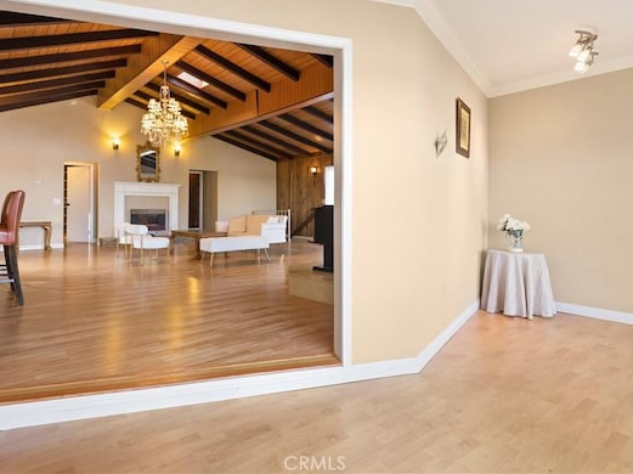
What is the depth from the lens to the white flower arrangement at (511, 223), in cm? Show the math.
Opposite edges: (499, 219), (527, 231)
Physical size across the view ~ 32.9 cm
Size in the image = sqrt((527 - 499)**2 + (231 - 219)**2) = 30 px
Focal length ~ 380 px
Depth = focal length * physical size / size in the image = 380 * 32.9 / 30 = 416.7 cm
